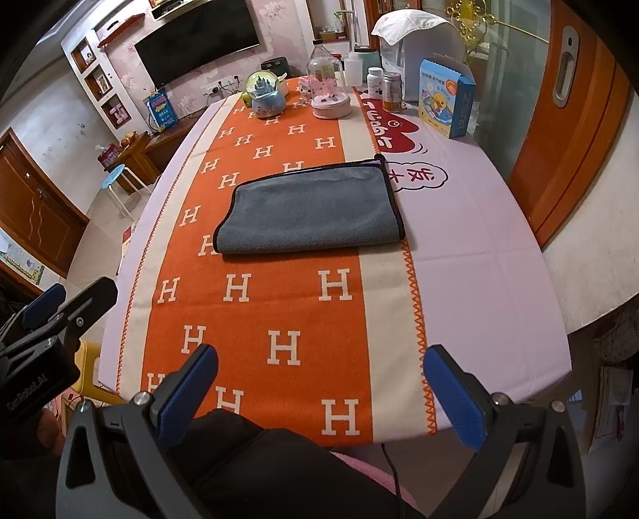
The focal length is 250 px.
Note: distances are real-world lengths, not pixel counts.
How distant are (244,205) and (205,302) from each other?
0.191 m

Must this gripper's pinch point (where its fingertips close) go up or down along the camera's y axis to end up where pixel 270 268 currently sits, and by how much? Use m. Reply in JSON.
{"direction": "up", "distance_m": 0.046}

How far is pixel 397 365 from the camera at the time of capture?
27.2cm

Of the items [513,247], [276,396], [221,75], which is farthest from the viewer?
[221,75]

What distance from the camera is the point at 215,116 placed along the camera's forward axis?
2.399ft

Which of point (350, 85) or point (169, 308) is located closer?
point (169, 308)

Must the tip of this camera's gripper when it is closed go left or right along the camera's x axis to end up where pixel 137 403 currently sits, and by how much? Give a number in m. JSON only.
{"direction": "left", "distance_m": 0.067}

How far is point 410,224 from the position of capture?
1.187ft

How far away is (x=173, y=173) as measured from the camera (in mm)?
582

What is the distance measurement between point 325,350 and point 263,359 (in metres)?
0.084

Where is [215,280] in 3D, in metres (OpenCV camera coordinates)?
(-0.171, 0.010, 0.374)

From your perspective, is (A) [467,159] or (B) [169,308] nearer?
(B) [169,308]

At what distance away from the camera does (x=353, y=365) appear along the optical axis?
283mm

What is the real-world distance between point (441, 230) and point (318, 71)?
1.596 ft

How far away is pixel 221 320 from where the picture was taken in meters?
0.339

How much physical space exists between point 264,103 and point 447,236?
0.612 m

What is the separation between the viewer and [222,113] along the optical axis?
2.380 ft

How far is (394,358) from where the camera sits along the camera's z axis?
277 millimetres

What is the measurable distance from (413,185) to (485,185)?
0.158 meters

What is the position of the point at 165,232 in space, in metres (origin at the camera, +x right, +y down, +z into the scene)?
(-0.343, -0.093, 0.460)

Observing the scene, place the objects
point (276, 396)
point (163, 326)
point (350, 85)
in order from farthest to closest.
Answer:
point (350, 85)
point (163, 326)
point (276, 396)

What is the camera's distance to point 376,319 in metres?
0.304

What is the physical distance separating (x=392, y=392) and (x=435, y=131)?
57.1cm

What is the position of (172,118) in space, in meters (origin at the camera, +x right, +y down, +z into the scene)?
(-1.527, -1.612, 1.795)

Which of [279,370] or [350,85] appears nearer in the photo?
[279,370]

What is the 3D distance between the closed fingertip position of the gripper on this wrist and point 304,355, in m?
0.183

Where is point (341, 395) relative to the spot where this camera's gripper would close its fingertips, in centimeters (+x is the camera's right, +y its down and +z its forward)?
(2.5, 10.9, 13.8)
